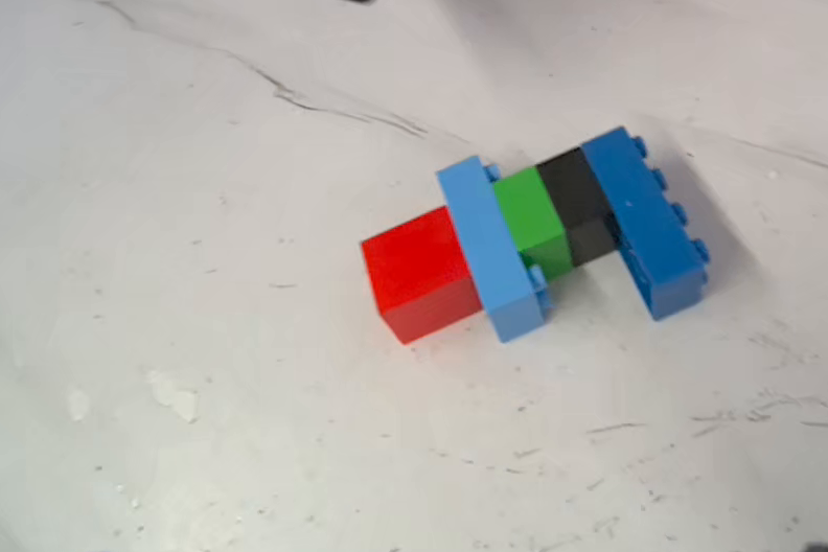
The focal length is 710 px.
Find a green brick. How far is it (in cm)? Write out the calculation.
Position in the image: (520, 190)
Opposite edges: (513, 175), (556, 278)
Span in the image = √((556 − 513)² + (278 − 175)²) = 112 px
Physical span ≈ 4.3 cm
Depth = focal length × physical span / span in the image = 710 × 4.3 / 112 = 27.3 cm
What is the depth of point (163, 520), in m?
0.28
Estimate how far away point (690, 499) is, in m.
0.24
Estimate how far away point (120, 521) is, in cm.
28.8
